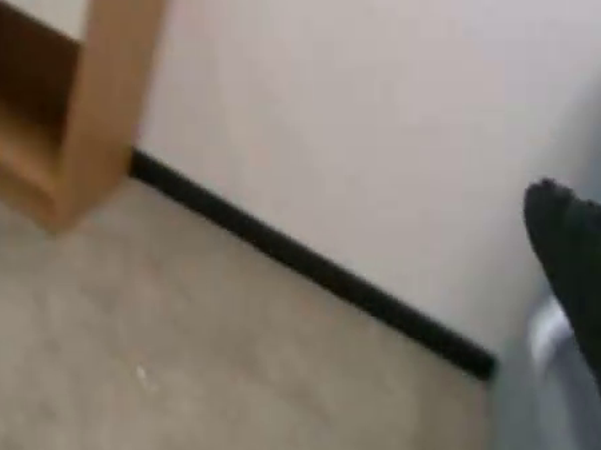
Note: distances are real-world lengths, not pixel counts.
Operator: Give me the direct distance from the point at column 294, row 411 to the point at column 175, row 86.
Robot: 59.8 centimetres.
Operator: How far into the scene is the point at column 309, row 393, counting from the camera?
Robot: 110.8 centimetres.
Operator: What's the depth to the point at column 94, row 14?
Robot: 102.7 centimetres.
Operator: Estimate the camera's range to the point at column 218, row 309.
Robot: 117.9 centimetres.
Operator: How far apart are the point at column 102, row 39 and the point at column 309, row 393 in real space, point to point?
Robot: 57.2 centimetres.
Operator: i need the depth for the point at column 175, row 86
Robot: 136.5 centimetres.
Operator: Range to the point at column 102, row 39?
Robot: 108.2 centimetres.
